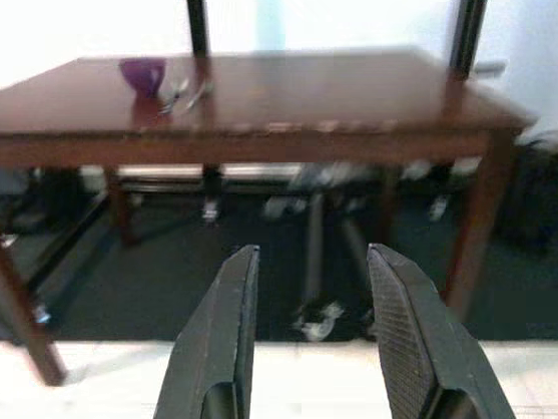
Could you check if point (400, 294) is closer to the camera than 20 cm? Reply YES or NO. YES
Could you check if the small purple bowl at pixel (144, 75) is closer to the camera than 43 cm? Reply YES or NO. NO
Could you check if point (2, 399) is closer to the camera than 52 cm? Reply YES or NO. NO
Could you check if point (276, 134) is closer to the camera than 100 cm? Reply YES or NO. YES
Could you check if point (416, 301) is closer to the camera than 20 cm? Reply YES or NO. YES
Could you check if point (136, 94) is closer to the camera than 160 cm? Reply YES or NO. YES
